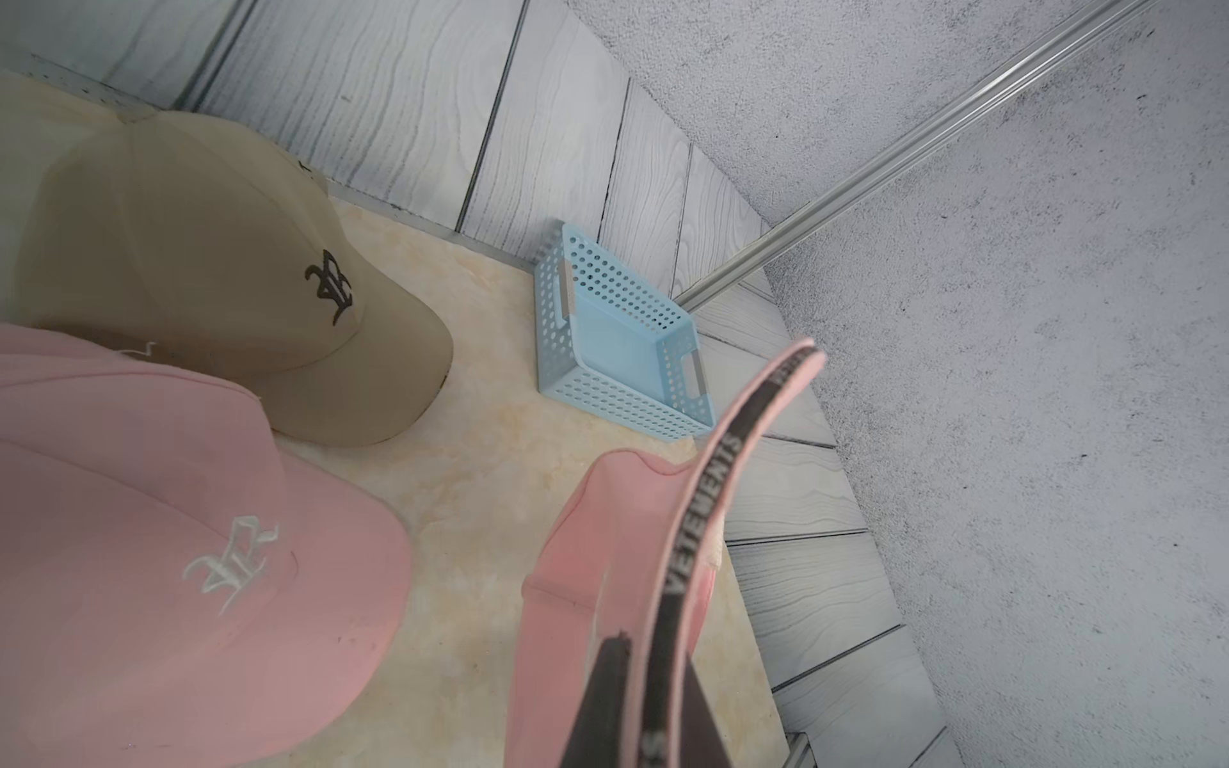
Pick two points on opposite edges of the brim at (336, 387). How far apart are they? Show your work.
Physical size ~ 15.4 cm
Endpoints: (291, 435), (420, 301)
Size in the image = sqrt((420 - 291)**2 + (435 - 301)**2) = 186 px
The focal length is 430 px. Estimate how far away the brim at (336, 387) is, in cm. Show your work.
Distance from the camera = focal length * physical size / size in the image = 430 * 15.4 / 186 = 35.6 cm
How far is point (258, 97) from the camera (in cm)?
33.1
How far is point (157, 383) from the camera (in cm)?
19.6
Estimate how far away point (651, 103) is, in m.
0.459
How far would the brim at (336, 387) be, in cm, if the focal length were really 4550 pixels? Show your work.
Distance from the camera = focal length * physical size / size in the image = 4550 * 15.4 / 186 = 376.7 cm
